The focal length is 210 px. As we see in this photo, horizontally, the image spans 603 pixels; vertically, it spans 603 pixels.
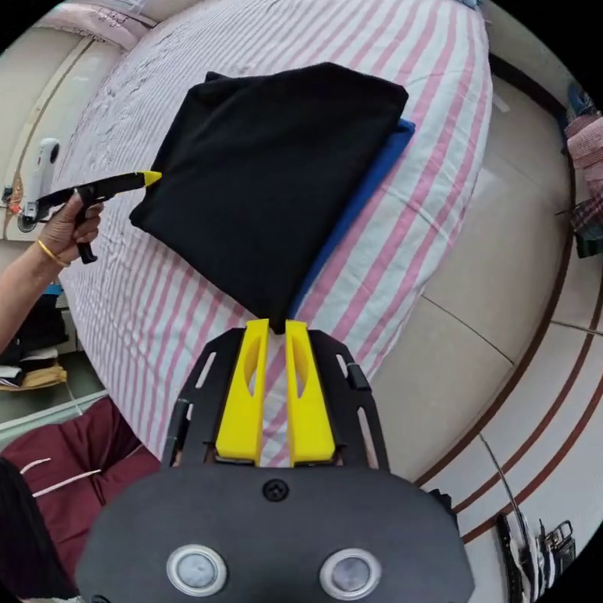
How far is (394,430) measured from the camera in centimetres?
74.6

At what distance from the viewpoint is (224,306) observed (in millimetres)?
247

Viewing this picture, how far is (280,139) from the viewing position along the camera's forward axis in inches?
7.28

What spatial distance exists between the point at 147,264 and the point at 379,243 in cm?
37.0

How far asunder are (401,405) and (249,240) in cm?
84.2

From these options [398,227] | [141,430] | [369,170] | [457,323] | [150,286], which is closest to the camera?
[369,170]

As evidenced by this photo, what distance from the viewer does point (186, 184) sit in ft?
0.774

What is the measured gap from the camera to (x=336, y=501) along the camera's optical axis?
38 millimetres

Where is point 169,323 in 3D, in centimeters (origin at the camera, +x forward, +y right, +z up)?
(29.4, -20.5, -3.1)

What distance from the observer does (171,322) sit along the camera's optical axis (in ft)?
0.960

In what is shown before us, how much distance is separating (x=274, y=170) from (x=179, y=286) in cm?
20.9

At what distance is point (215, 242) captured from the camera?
0.711 feet

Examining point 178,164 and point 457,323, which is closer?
point 178,164

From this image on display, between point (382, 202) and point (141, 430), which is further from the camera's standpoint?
point (141, 430)

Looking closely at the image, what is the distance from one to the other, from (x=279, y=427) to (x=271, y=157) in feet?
0.993

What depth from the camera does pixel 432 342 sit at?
0.709 m

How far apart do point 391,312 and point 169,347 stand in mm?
319

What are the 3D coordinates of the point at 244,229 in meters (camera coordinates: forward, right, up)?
(0.204, -0.056, 0.072)

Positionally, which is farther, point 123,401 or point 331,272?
point 123,401

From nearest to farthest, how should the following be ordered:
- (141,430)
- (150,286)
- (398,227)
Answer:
(398,227), (150,286), (141,430)

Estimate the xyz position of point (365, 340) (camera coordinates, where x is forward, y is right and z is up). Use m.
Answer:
(0.210, 0.065, -0.038)

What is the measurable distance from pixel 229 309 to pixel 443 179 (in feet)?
0.907

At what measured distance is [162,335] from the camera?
0.994ft
